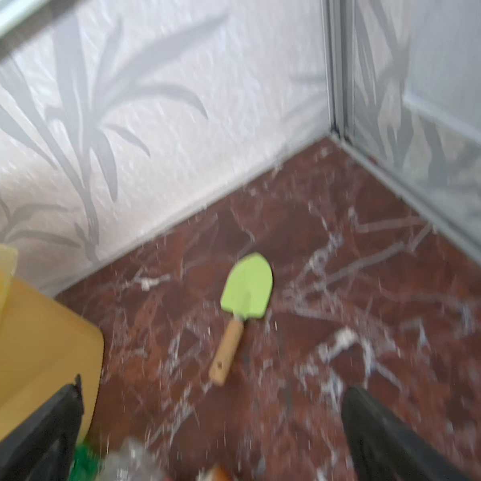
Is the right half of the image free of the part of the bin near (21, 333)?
yes
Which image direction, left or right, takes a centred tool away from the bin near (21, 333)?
right
